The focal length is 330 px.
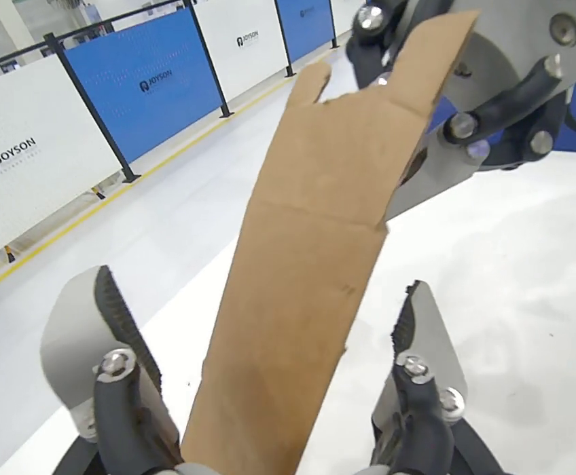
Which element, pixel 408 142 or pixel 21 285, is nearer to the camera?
pixel 408 142

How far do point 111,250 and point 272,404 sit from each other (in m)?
2.31

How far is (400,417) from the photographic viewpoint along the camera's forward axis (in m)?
0.07

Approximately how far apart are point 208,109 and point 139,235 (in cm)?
206.5

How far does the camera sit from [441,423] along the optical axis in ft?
0.23

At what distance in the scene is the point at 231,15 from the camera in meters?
3.77

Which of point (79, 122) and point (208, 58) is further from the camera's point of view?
point (208, 58)

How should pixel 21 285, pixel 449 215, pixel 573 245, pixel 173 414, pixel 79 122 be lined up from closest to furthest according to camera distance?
pixel 173 414, pixel 573 245, pixel 449 215, pixel 21 285, pixel 79 122

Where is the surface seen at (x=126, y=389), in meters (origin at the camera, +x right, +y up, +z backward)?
(-0.039, -0.036, -0.072)

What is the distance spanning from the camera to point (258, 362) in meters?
0.10

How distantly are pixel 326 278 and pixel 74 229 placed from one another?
2.94 meters

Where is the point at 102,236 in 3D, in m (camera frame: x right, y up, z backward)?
(-1.330, 0.012, -2.302)

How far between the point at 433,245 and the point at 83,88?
10.328 ft

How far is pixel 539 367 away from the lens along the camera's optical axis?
278 millimetres

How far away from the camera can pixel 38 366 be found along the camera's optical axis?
4.568 feet

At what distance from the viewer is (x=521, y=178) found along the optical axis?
0.51m

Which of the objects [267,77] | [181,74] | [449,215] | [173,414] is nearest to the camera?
[173,414]

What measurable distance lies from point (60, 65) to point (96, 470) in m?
3.25

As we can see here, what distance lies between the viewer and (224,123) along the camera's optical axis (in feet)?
12.23

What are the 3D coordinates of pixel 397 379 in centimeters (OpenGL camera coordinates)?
(3.0, -3.8, -8.4)

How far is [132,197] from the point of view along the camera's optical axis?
8.962ft

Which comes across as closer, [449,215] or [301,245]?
[301,245]

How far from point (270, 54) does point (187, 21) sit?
1219 mm
